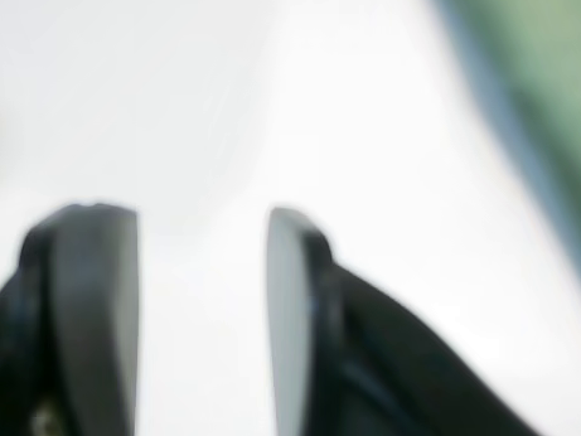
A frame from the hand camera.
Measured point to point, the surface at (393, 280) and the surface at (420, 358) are 0.109 m apart.
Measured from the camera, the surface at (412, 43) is 0.219 m away.
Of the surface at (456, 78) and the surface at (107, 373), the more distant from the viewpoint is the surface at (456, 78).
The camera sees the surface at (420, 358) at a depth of 0.080 m.
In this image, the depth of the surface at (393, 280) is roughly 0.188 m.
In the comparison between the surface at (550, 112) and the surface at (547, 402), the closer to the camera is the surface at (547, 402).
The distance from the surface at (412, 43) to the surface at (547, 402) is 0.109 m.
